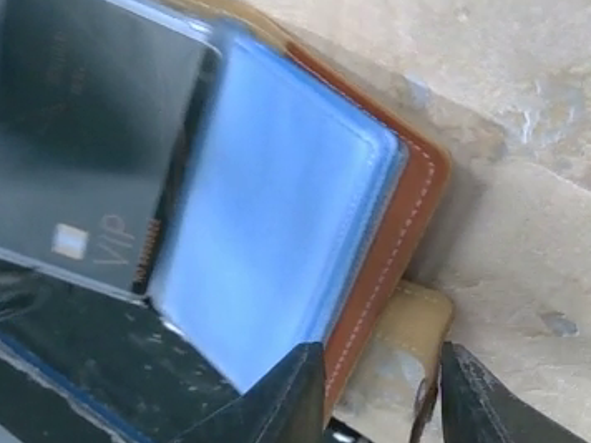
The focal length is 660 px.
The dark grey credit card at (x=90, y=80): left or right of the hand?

left

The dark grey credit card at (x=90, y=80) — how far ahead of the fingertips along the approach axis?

0.066 meters

